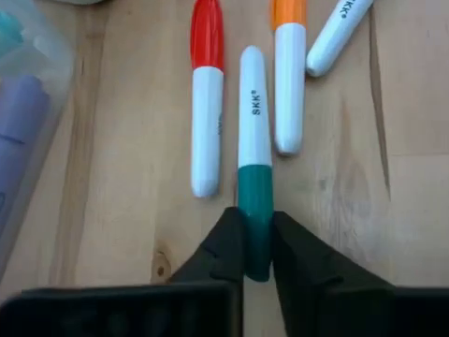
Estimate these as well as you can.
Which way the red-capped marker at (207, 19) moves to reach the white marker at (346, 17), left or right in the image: right.
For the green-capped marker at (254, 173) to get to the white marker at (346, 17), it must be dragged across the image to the right.
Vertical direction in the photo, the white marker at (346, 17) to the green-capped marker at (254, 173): down.
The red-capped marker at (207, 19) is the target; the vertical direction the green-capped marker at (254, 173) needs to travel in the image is up.
